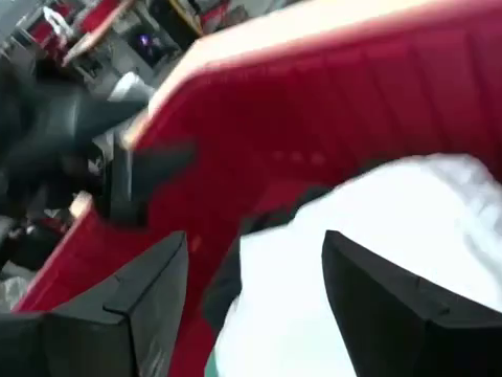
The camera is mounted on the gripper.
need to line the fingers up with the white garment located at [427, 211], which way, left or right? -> Looks like right.
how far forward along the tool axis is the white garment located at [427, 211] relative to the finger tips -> About 0.125 meters, forward only.
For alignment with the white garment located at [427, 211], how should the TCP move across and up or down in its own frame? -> Shift 0.135 meters to the right and 0.043 meters down.
